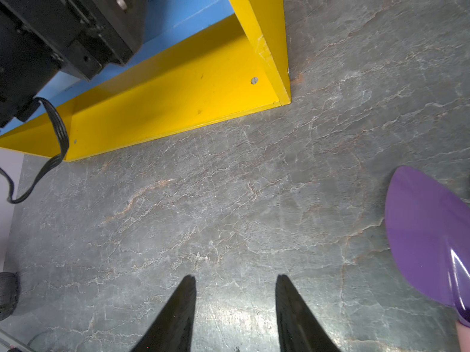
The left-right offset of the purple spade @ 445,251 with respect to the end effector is 16cm to the right.
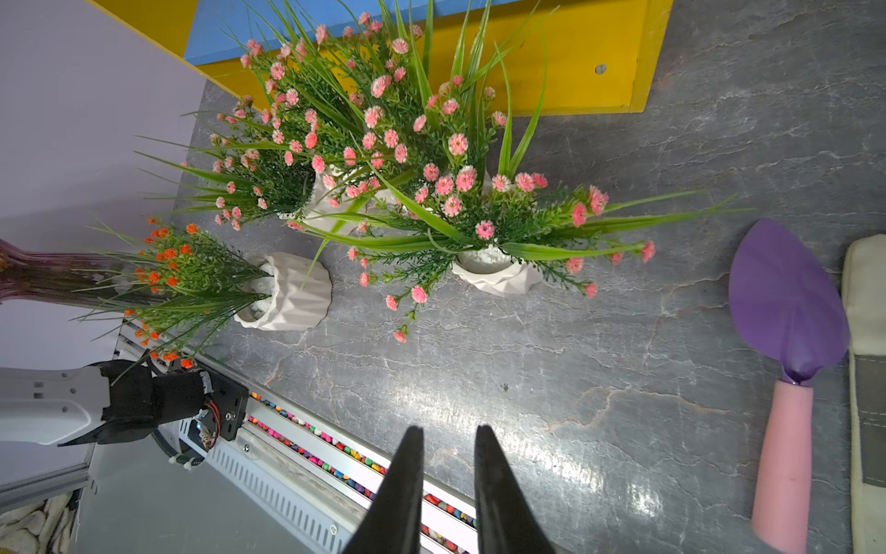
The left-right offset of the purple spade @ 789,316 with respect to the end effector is 23cm to the right.
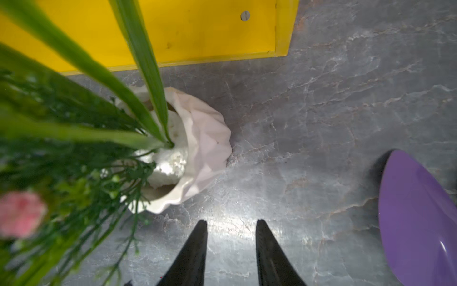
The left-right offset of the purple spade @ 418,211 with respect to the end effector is 15cm to the right.
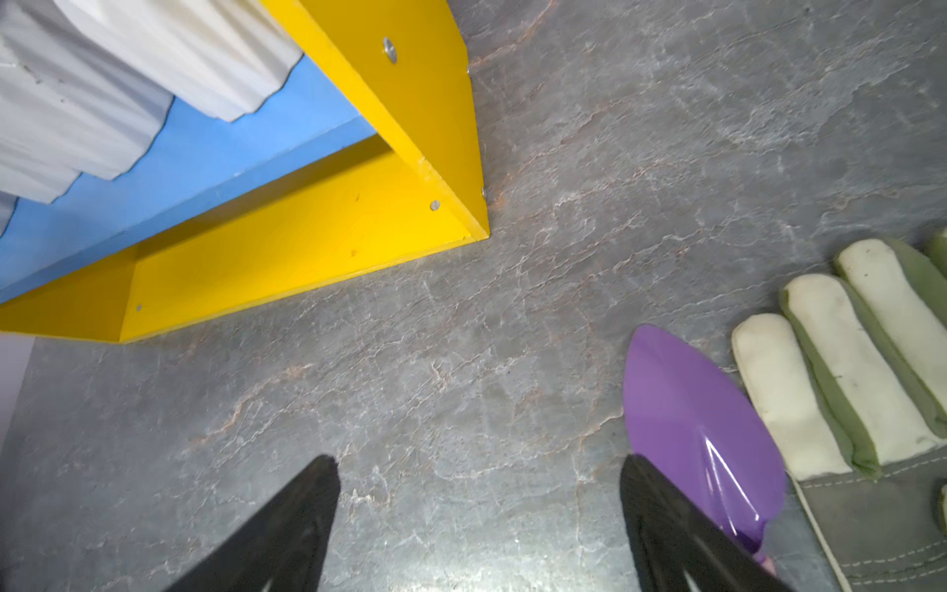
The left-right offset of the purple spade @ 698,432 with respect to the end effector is 12cm to the right.
